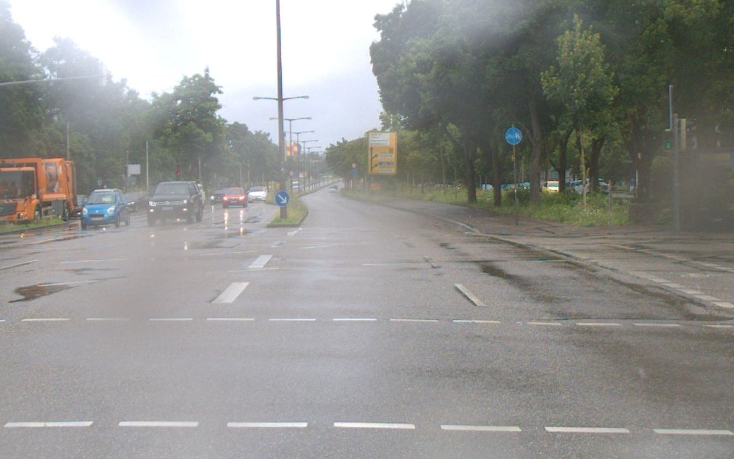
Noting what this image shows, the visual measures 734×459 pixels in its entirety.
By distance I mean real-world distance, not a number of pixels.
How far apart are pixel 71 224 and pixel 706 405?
47.2m

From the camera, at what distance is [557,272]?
56.9 feet

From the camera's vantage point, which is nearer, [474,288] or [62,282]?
[474,288]

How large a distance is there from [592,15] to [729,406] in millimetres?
38984

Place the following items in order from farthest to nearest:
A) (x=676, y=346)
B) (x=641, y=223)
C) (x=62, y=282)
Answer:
(x=641, y=223)
(x=62, y=282)
(x=676, y=346)

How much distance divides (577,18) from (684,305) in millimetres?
32620

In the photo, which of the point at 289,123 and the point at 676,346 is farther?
the point at 289,123

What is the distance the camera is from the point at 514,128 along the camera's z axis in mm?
47266

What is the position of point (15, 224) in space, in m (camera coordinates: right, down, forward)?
(-14.86, -0.21, 43.56)

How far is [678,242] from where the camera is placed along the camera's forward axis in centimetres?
2565

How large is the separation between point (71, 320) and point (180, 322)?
1.20m

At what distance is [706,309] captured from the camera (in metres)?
13.2

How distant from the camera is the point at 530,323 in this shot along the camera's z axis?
11671 mm

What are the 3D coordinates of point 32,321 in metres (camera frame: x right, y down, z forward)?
(-3.70, 0.97, 11.43)

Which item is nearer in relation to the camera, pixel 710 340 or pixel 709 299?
pixel 710 340

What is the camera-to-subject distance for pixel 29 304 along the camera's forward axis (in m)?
13.5

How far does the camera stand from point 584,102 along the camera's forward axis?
3761 centimetres

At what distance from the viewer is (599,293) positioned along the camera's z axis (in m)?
14.6

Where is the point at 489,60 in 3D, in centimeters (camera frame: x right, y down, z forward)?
(527, -695, 4420)

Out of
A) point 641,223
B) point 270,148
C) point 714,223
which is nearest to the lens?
point 714,223

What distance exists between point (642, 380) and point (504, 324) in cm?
301

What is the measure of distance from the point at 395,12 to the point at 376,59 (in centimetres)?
316

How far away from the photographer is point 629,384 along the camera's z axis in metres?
8.34
